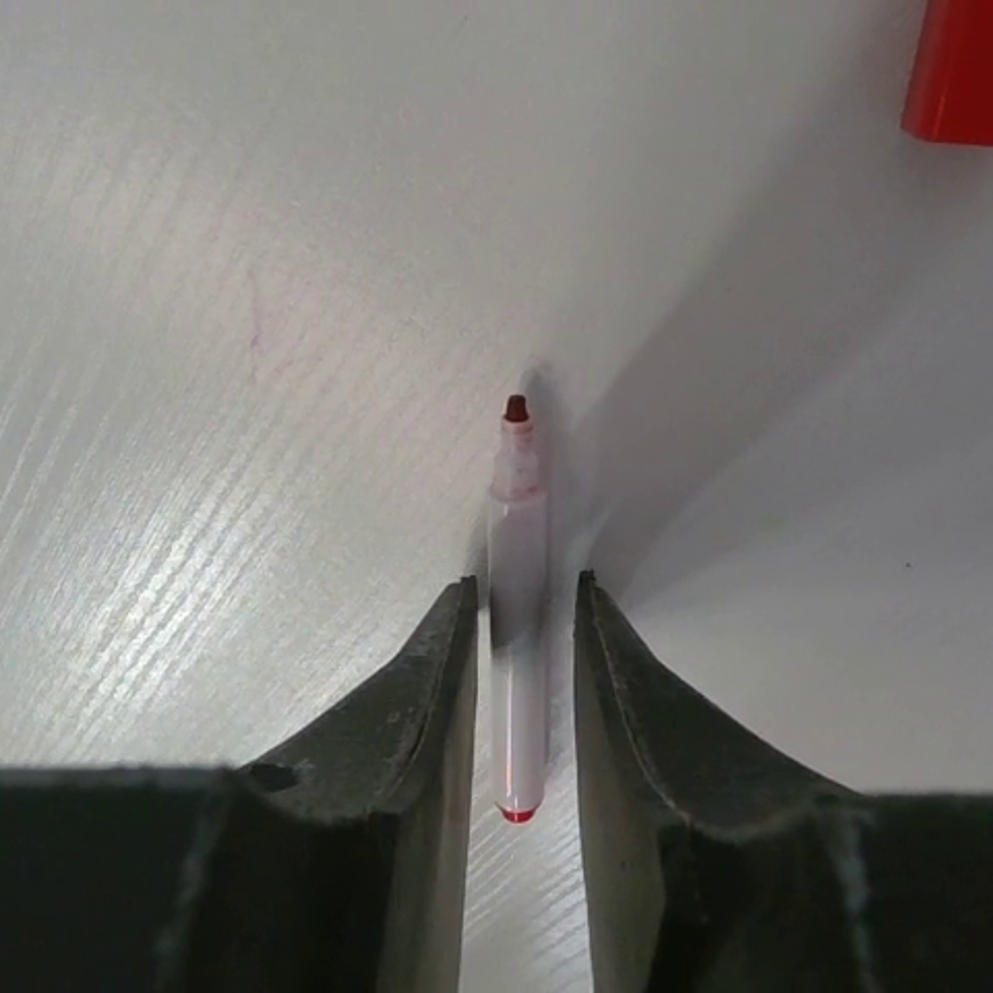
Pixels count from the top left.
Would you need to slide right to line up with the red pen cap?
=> yep
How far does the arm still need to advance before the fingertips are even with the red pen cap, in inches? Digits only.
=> 0.6
